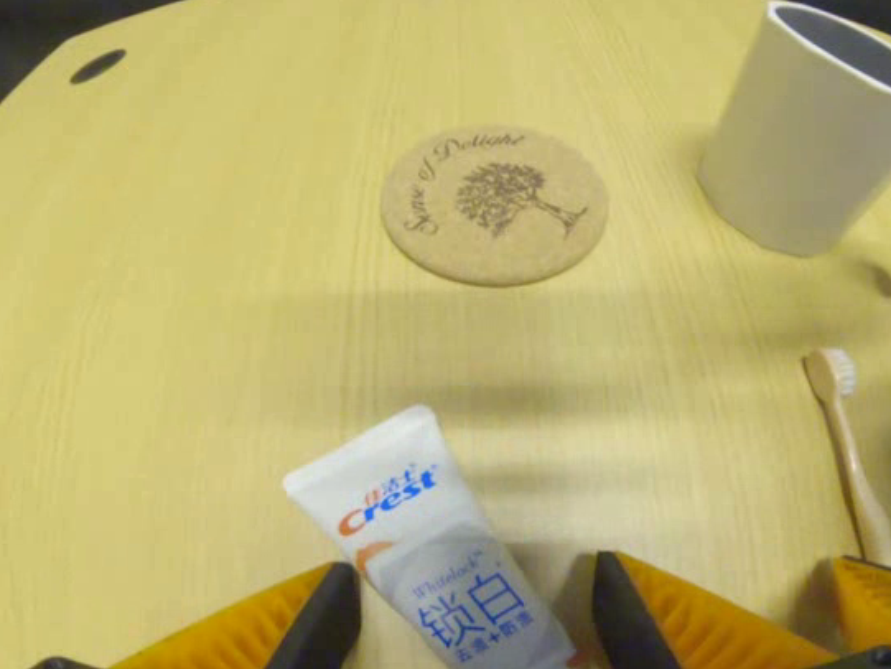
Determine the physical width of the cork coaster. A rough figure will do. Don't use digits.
nine centimetres

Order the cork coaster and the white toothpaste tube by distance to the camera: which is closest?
the white toothpaste tube

